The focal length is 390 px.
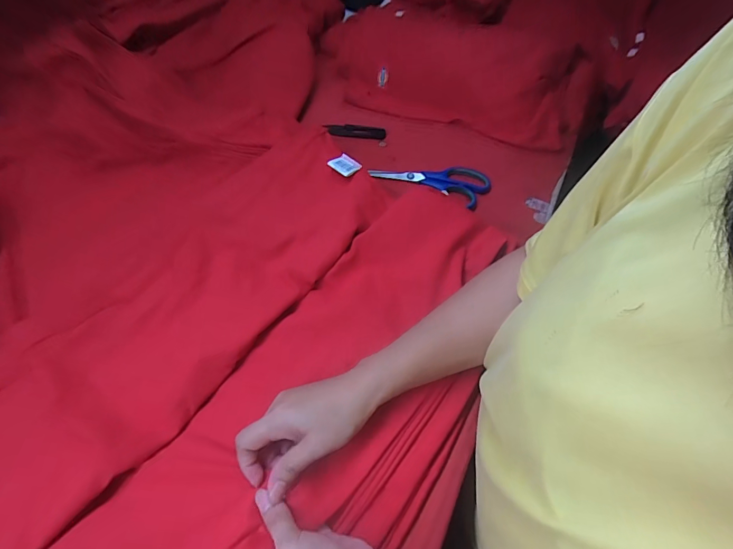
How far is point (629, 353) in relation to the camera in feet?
0.588

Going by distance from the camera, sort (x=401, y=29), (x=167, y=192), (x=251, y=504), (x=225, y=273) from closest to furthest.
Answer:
(x=251, y=504)
(x=225, y=273)
(x=167, y=192)
(x=401, y=29)

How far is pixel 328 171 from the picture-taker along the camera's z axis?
0.503 meters

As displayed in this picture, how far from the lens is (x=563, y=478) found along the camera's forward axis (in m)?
0.197

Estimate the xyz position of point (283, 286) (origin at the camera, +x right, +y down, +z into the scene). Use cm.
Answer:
(-9.1, 1.4, 43.4)

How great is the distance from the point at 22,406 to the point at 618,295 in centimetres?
48.1

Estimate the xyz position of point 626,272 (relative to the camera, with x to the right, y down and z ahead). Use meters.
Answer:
(0.128, -0.001, 0.195)

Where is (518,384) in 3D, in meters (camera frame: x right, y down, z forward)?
(0.094, 0.068, 0.245)

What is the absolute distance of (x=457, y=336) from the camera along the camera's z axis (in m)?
0.357

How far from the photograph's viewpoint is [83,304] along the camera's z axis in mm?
424

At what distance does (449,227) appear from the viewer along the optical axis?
1.505 ft

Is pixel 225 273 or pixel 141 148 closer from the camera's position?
pixel 225 273

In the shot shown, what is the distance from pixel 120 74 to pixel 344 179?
1.113ft

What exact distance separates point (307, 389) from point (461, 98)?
50.9cm

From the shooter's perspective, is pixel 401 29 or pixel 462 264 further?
pixel 401 29

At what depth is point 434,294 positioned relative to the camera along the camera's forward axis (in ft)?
1.432

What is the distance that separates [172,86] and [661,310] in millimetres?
618

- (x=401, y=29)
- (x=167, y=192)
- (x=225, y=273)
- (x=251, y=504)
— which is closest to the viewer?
(x=251, y=504)

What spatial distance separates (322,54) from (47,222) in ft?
1.655

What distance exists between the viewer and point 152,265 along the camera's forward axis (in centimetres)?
45.0

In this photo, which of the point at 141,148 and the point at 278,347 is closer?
the point at 278,347

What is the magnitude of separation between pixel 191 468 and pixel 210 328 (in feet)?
0.425

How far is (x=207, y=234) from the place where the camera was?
46.1cm
